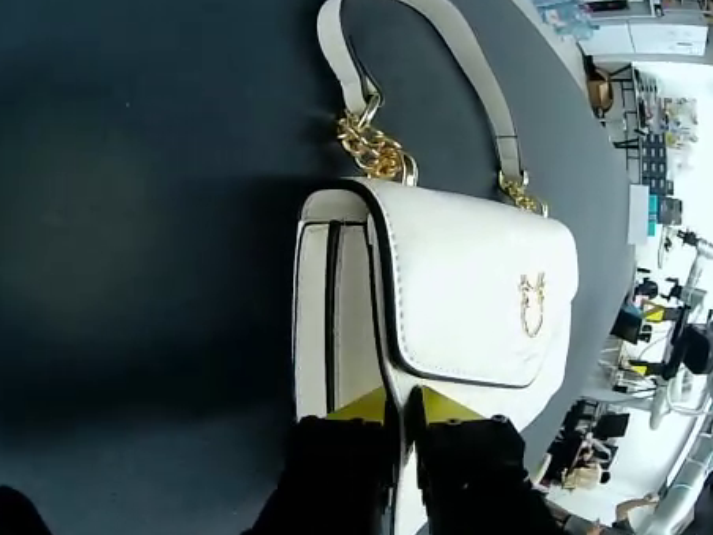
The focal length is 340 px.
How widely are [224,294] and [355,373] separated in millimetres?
56

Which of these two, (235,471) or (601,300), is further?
(601,300)

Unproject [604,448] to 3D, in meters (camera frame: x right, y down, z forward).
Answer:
(3.238, 2.483, 3.062)

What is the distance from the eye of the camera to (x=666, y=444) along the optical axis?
2563 mm

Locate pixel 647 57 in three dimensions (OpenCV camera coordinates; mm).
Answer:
(3668, -2857, 2432)

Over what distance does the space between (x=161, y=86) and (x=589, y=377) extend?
1065 millimetres

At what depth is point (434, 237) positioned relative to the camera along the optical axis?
110 millimetres

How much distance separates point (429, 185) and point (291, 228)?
0.299 feet

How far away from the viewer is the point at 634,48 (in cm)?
241.6

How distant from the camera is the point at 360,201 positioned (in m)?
0.105

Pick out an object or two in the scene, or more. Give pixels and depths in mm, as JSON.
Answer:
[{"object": "handle", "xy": [458, 43], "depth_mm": 177}]

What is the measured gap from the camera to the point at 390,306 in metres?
0.098

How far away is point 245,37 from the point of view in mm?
104

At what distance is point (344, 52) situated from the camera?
122mm

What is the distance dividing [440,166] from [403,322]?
124mm

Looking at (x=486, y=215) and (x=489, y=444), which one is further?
(x=486, y=215)

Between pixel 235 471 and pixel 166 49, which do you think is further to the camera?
pixel 235 471

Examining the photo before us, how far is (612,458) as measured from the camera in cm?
296.5
